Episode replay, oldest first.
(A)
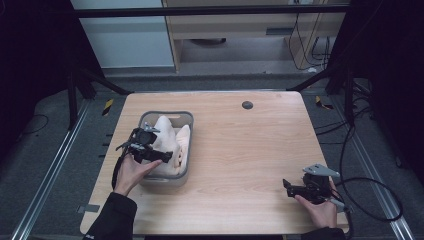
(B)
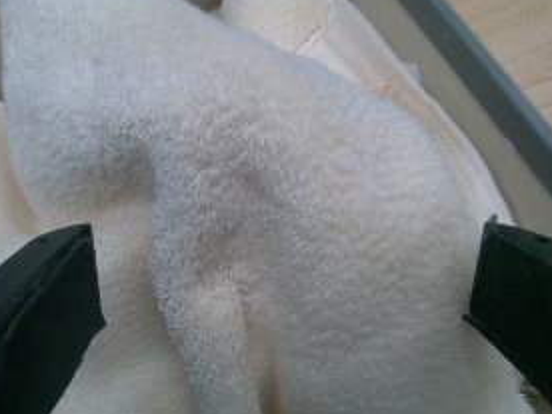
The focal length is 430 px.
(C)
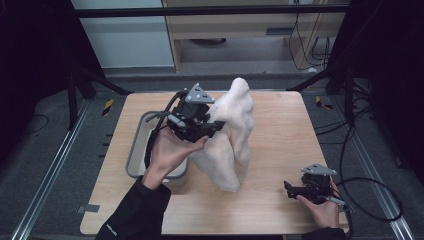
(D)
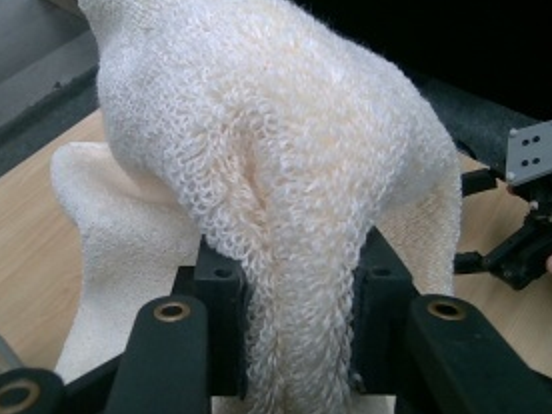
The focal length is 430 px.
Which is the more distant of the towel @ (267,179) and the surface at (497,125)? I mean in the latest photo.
The surface at (497,125) lies farther out.
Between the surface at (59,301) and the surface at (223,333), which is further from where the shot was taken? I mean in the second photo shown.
That would be the surface at (223,333).
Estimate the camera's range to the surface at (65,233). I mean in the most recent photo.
I'd estimate 0.456 meters.
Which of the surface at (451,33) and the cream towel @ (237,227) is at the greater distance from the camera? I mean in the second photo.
The surface at (451,33) sits farther back.
